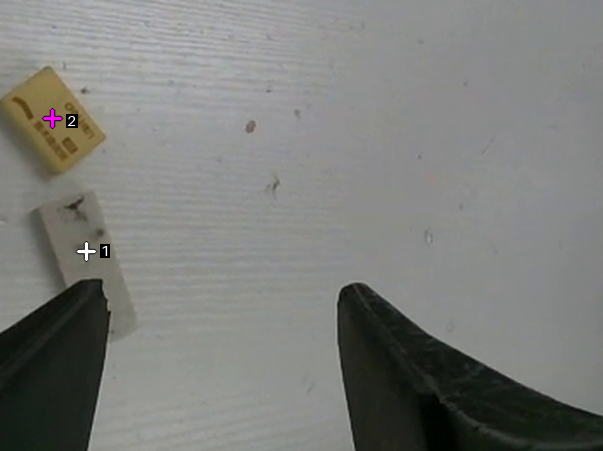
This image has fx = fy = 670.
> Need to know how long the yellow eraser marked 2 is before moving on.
31 mm
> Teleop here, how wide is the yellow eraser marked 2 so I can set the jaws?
22 mm
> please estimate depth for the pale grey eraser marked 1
234 mm
